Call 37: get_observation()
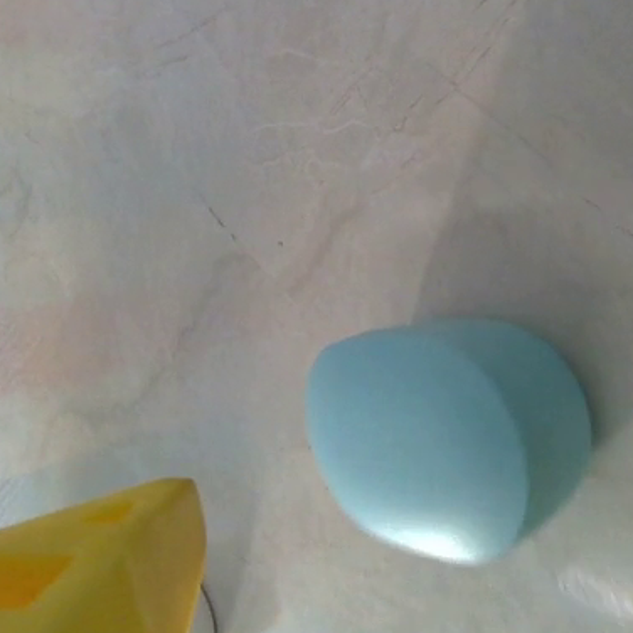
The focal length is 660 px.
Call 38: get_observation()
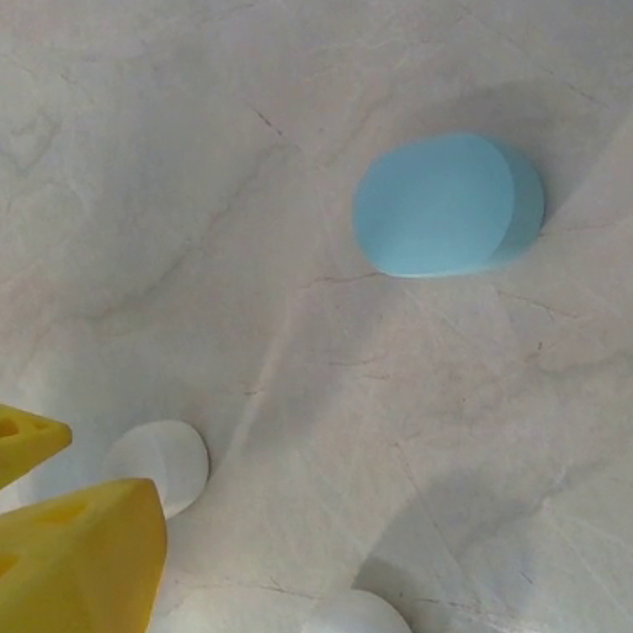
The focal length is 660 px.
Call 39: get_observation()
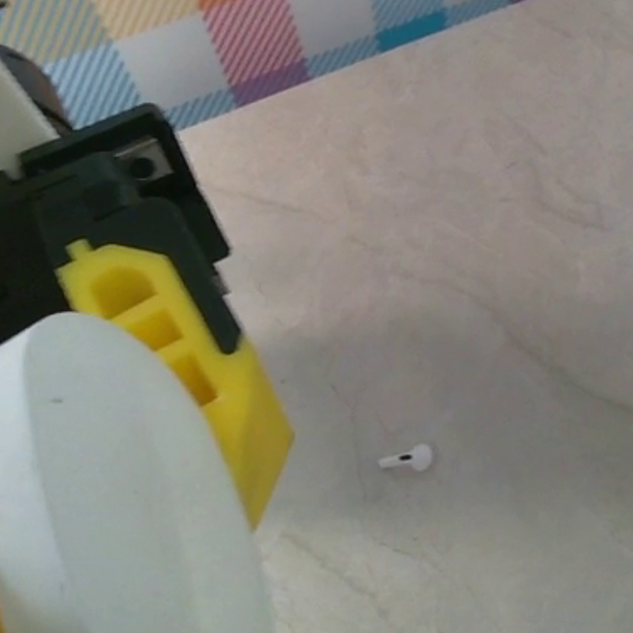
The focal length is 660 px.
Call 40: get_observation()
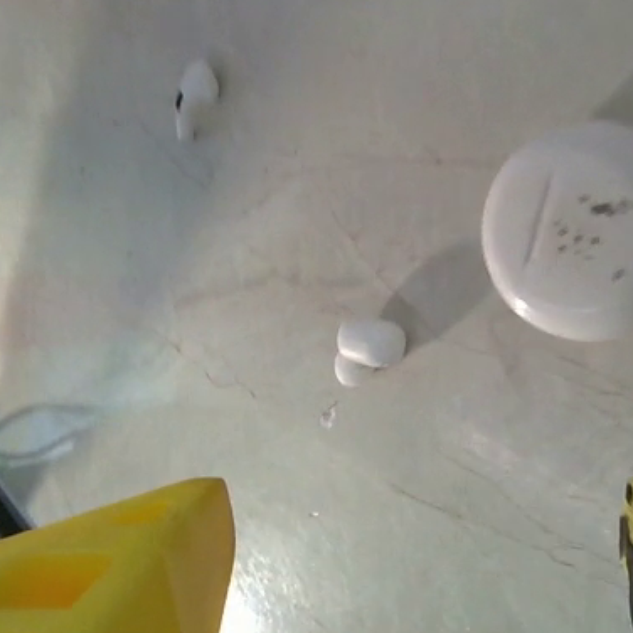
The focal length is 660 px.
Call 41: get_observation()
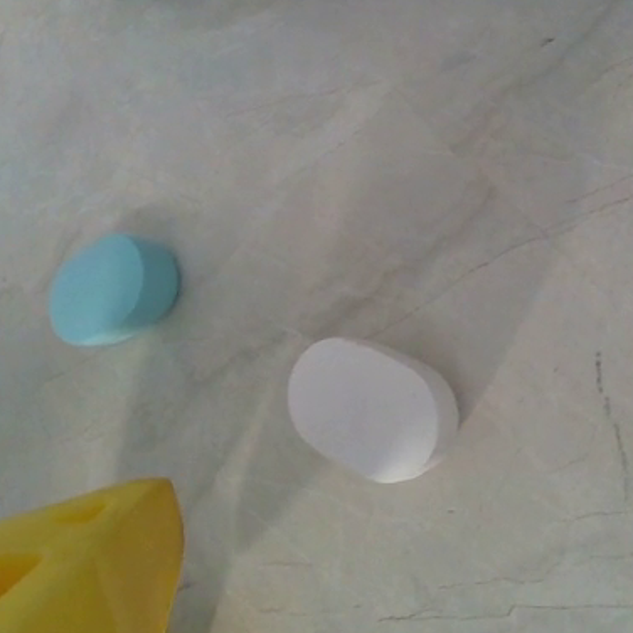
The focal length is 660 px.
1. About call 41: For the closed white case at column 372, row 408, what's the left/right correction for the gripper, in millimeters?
16 millimetres to the left
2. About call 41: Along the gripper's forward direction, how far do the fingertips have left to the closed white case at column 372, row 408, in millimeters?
105 millimetres
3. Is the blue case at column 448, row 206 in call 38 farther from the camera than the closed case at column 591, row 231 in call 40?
yes
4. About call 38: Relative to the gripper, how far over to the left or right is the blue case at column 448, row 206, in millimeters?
8 millimetres to the right
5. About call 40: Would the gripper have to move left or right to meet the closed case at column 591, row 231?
right
